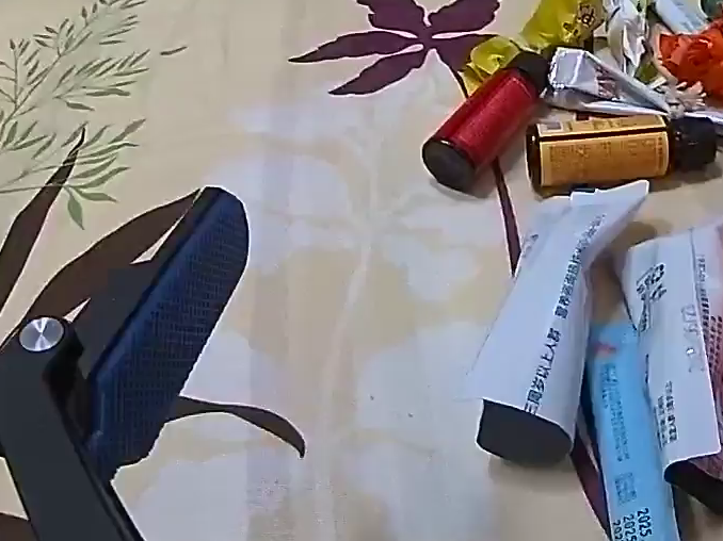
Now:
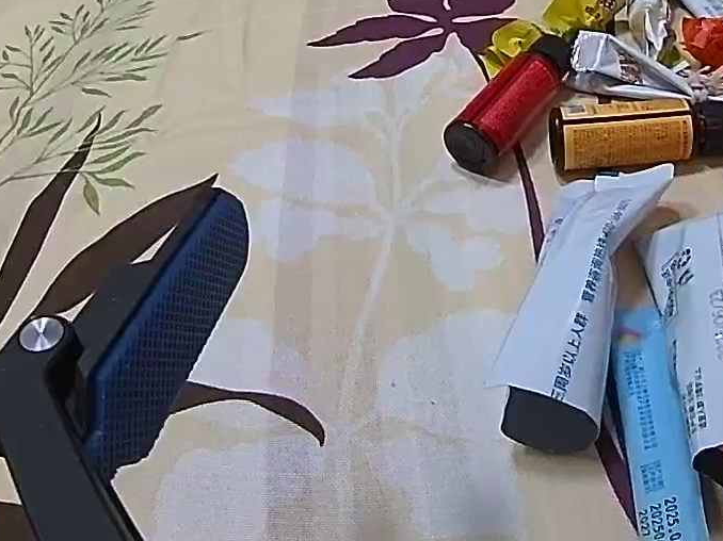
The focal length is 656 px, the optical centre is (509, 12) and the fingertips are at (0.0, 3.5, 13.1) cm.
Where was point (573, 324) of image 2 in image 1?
[547, 338]
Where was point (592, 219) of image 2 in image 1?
[567, 235]
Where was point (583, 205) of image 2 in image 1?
[559, 220]
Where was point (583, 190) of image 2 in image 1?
[559, 205]
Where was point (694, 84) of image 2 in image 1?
[671, 100]
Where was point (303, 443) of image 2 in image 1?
[283, 454]
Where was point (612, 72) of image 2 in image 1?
[589, 89]
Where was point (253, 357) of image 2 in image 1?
[232, 369]
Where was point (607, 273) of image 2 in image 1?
[580, 288]
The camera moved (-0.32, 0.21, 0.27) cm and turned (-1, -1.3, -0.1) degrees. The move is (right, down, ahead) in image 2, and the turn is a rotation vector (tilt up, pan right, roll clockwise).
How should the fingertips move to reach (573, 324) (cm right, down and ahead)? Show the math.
In image 1: (547, 338)
Lens distortion: too large to triangulate
Depth by eye ≈ 14.5 cm
Right of the camera ≈ 1.6 cm
Down from the camera ≈ 7.5 cm
Offset = (right, down, depth) - fingertips = (1.6, 7.5, 14.5) - (0.0, 3.5, 13.1) = (1.6, 4.0, 1.4) cm
Between the fingers? no
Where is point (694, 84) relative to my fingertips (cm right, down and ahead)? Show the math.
In image 1: (671, 100)
Lens distortion: small
With the camera's turn undone = (671, 100) rotated by (1, 1.3, 0.1) degrees = (686, 89)
Parallax in x = 686 - 694 = -8 px, too small to triangulate
Depth by eye ≈ 25.9 cm
Right of the camera ≈ 7.6 cm
Down from the camera ≈ 3.0 cm
Offset = (right, down, depth) - fingertips = (7.6, 3.0, 25.9) - (0.0, 3.5, 13.1) = (7.6, -0.5, 12.8) cm
Between the fingers? no
